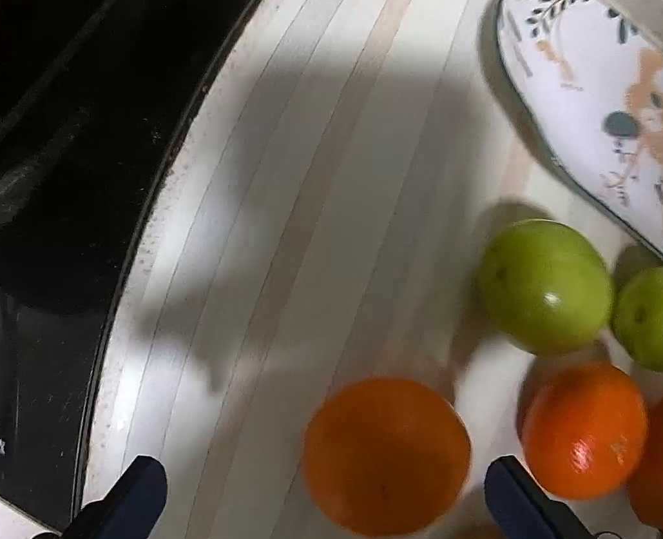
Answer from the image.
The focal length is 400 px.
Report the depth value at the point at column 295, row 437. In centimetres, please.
15 centimetres
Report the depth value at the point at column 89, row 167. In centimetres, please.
15 centimetres
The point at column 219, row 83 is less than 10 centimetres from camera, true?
no
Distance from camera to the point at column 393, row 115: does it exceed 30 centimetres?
no
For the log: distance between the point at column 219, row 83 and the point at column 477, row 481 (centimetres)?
22 centimetres
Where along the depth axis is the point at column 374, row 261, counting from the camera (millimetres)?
161 millimetres
